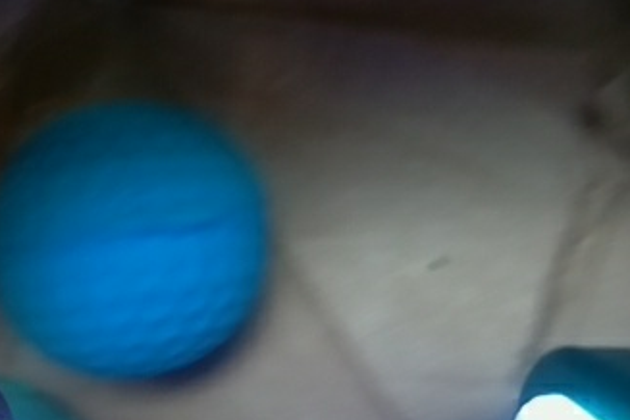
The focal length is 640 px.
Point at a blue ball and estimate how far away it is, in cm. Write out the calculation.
Pixel: (126, 226)
Edge pixels: (127, 103), (127, 376)
Apparent span = 376 - 103 = 273 px
True span: about 4.0 cm
Depth = focal length * true span / apparent span = 640 * 4.0 / 273 = 9.4 cm
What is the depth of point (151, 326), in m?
0.086
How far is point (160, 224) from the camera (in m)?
0.086
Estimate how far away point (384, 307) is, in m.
0.103
